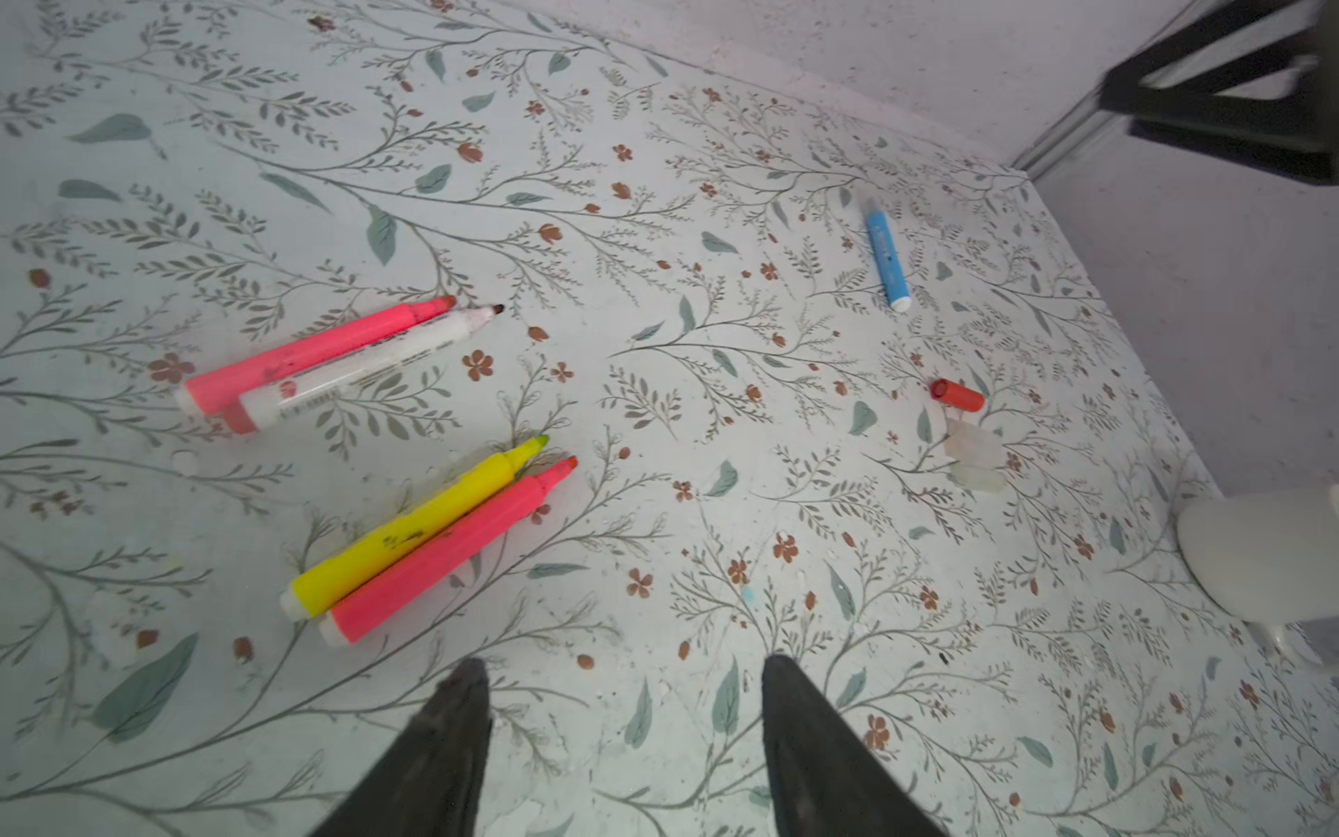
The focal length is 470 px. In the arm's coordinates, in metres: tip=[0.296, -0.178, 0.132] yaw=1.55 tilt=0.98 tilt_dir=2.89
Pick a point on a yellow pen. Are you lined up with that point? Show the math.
Yellow pen: at (412, 532)
Going straight down, the gripper lands at: (527, 677)
Gap right in the image ≈ -0.054 m
Gap up in the image ≈ 0.052 m
Image right, in the arm's axes = (cos(yaw), sin(yaw)) = (cos(1.55), sin(1.55)) = (0.021, 1.000)
Image up, in the arm's axes = (-sin(yaw), cos(yaw)) = (-1.000, 0.021)
Move = gap right · image right + gap up · image up = -0.054 · (0.021, 1.000) + 0.052 · (-1.000, 0.021) = (-0.053, -0.053) m
Target = tip + move = (0.296, -0.178) + (-0.053, -0.053) = (0.243, -0.231) m
Length of the move = √((-0.053)² + (-0.053)²) = 0.075 m
Lined up (within 0.02 m)? 0.075 ≥ 0.02, so no
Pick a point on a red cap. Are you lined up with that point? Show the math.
Red cap: at (957, 395)
Going straight down, the gripper lands at: (527, 677)
Gap right in the image ≈ 0.312 m
Gap up in the image ≈ 0.180 m
Image right, in the arm's axes = (cos(yaw), sin(yaw)) = (cos(1.55), sin(1.55)) = (0.021, 1.000)
Image up, in the arm's axes = (-sin(yaw), cos(yaw)) = (-1.000, 0.021)
Move = gap right · image right + gap up · image up = 0.312 · (0.021, 1.000) + 0.180 · (-1.000, 0.021) = (-0.173, 0.316) m
Target = tip + move = (0.296, -0.178) + (-0.173, 0.316) = (0.123, 0.138) m
Length of the move = √((-0.173)² + 0.316²) = 0.360 m
Lined up (within 0.02 m)? 0.360 ≥ 0.02, so no
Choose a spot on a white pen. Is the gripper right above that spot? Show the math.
White pen: at (362, 377)
Going straight down, the gripper lands at: (527, 677)
Gap right in the image ≈ -0.090 m
Gap up in the image ≈ 0.120 m
Image right, in the arm's axes = (cos(yaw), sin(yaw)) = (cos(1.55), sin(1.55)) = (0.021, 1.000)
Image up, in the arm's axes = (-sin(yaw), cos(yaw)) = (-1.000, 0.021)
Move = gap right · image right + gap up · image up = -0.090 · (0.021, 1.000) + 0.120 · (-1.000, 0.021) = (-0.122, -0.087) m
Target = tip + move = (0.296, -0.178) + (-0.122, -0.087) = (0.174, -0.265) m
Length of the move = √((-0.122)² + (-0.087)²) = 0.150 m
Lined up (within 0.02 m)? 0.150 ≥ 0.02, so no
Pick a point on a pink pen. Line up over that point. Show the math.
Pink pen: at (319, 354)
Going straight down, the gripper lands at: (527, 677)
Gap right in the image ≈ -0.108 m
Gap up in the image ≈ 0.124 m
Image right, in the arm's axes = (cos(yaw), sin(yaw)) = (cos(1.55), sin(1.55)) = (0.021, 1.000)
Image up, in the arm's axes = (-sin(yaw), cos(yaw)) = (-1.000, 0.021)
Move = gap right · image right + gap up · image up = -0.108 · (0.021, 1.000) + 0.124 · (-1.000, 0.021) = (-0.126, -0.105) m
Target = tip + move = (0.296, -0.178) + (-0.126, -0.105) = (0.170, -0.283) m
Length of the move = √((-0.126)² + (-0.105)²) = 0.164 m
Lined up before the move (within 0.02 m)? 0.164 ≥ 0.02, so no
